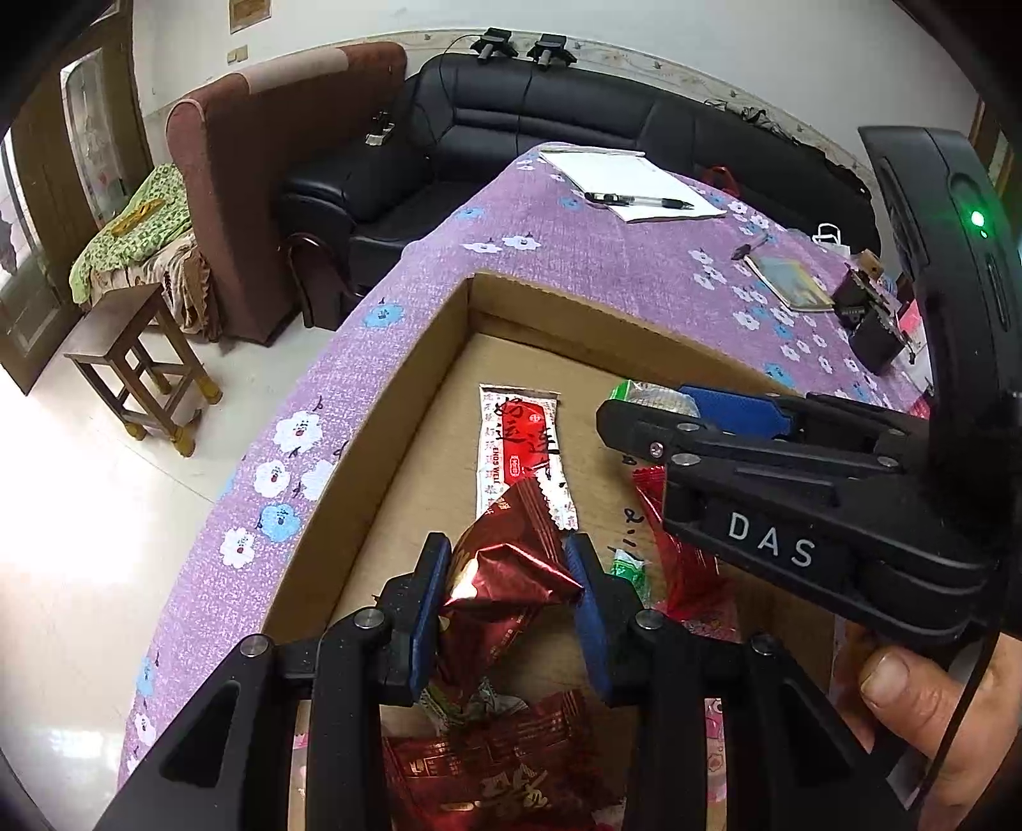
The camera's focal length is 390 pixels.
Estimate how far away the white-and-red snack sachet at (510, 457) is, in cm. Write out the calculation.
Physical size ≈ 3.4 cm
Endpoints: (478, 457), (560, 458)
Size in pixels = √((560 − 478)² + (458 − 457)²) = 82 px
Distance from the camera = focal length × physical size ÷ size in pixels = 390 × 3.4 ÷ 82 = 16.2 cm
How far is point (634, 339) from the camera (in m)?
0.188
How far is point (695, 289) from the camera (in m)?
0.277
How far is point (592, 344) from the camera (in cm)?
19.9
